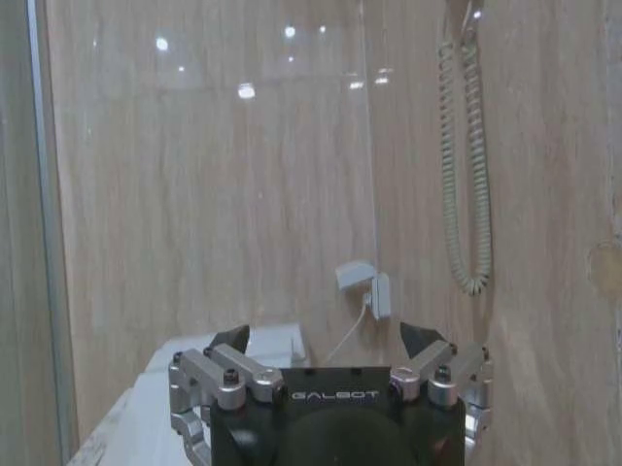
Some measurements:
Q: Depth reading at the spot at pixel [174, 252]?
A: 82.3 cm
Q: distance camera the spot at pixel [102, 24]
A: 82.0 cm
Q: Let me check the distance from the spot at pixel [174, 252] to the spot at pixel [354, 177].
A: 49.6 cm
